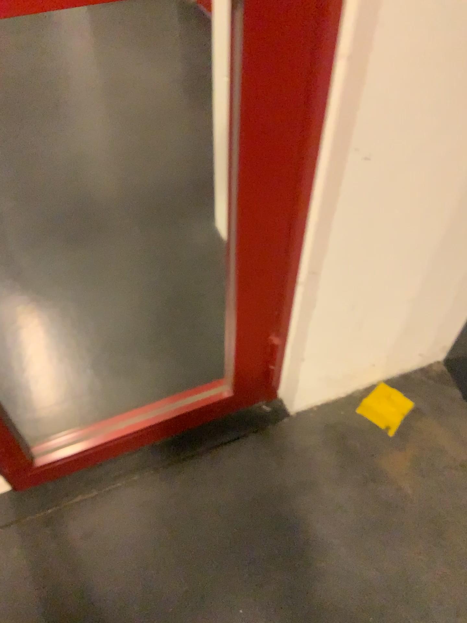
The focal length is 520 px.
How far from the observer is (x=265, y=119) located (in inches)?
28.5

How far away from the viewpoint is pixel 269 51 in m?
0.65

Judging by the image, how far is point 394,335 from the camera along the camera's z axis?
4.17ft

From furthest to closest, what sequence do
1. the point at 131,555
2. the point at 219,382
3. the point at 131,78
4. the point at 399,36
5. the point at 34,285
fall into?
the point at 131,78, the point at 34,285, the point at 219,382, the point at 131,555, the point at 399,36

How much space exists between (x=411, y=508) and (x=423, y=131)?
0.86 m

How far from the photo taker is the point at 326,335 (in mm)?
1137

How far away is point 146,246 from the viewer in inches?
69.8

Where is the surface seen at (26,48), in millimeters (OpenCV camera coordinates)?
(-1050, -1308, 2674)

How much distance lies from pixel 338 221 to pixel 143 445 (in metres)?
0.75

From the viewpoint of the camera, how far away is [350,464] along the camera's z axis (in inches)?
50.4

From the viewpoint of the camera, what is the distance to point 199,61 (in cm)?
263

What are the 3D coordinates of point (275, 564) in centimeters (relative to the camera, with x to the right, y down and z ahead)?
(9, 56, 113)

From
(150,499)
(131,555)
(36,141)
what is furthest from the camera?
(36,141)

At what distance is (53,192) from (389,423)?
1.43m

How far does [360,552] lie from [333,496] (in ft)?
0.43

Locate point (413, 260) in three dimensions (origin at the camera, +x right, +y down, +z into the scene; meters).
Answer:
(0.36, -0.09, 1.05)

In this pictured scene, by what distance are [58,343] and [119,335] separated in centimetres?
17

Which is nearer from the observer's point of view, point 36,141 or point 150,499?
point 150,499

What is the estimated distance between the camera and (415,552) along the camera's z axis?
1157mm

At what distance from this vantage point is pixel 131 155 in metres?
2.10

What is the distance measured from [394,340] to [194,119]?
56.7 inches

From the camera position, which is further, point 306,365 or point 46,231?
point 46,231
